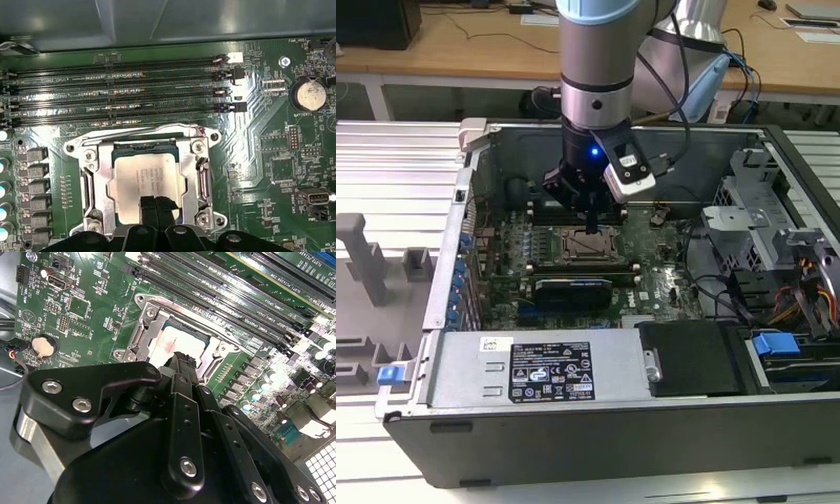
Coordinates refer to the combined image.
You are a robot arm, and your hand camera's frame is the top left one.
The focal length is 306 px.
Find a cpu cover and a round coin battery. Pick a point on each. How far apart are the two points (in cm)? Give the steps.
Cpu cover: pixel (188, 146), depth ≈ 19.5 cm
Round coin battery: pixel (310, 93), depth ≈ 19.9 cm
Difference in the image plane ≈ 8.8 cm
Depth difference = 19.9 - 19.5 = 0.4 cm
Total distance = √(difference in the image plane² + depth difference²) = √(8.8² + 0.4²) = 8.8 cm
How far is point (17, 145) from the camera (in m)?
0.20
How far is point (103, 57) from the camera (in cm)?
19.9
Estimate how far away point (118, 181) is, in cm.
19.1
